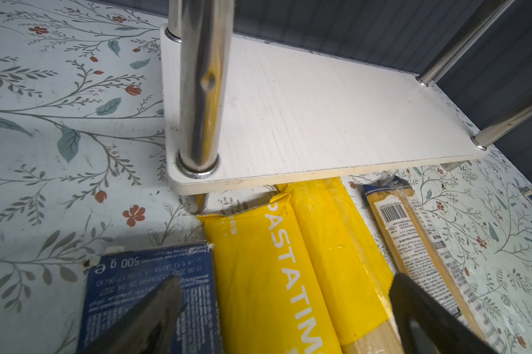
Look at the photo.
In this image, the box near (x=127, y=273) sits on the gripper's left.
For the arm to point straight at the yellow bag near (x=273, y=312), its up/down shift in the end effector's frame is 7.1 cm down.
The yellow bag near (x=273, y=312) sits 7.7 cm from the gripper's fingertips.
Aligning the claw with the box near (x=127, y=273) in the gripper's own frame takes 9.7 cm left and 2.8 cm down.
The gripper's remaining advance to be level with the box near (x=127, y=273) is 2.6 cm.
